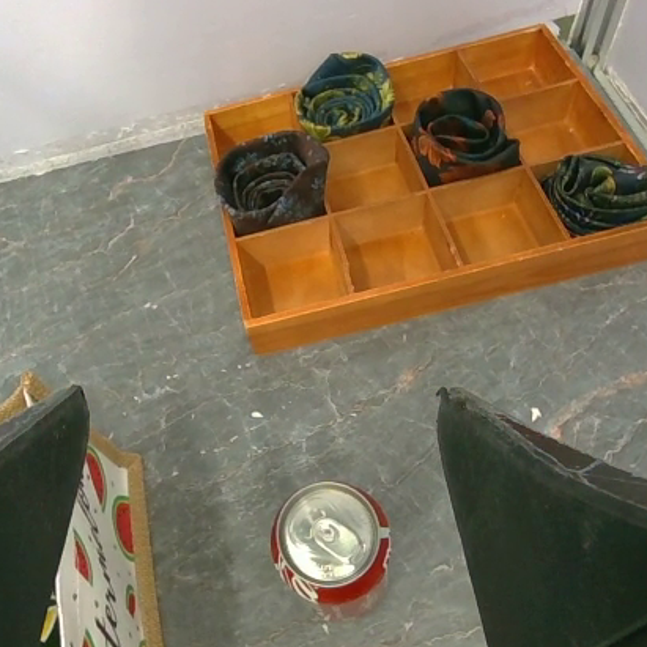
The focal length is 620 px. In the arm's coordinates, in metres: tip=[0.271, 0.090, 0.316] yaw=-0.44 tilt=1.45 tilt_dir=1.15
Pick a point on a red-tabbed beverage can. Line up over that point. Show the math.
Red-tabbed beverage can: pixel (332, 529)
Where the gripper would land: (332, 571)
Offset right in the image ≈ 0.001 m
Offset up in the image ≈ 0.021 m
Image right, in the arm's axes = (cos(yaw), sin(yaw)) = (cos(-0.44), sin(-0.44)) = (0.905, -0.426)
Image up, in the arm's axes = (-sin(yaw), cos(yaw)) = (0.426, 0.905)
Move = offset right × image right + offset up × image up = 0.001 × (0.905, -0.426) + 0.021 × (0.426, 0.905) = (0.010, 0.019) m
New position = tip + move = (0.271, 0.090) + (0.010, 0.019) = (0.281, 0.109) m
Length of the move = √(0.010² + 0.019²) = 0.021 m
Already lined up (within 0.02 m)? 0.021 ≥ 0.02, so no
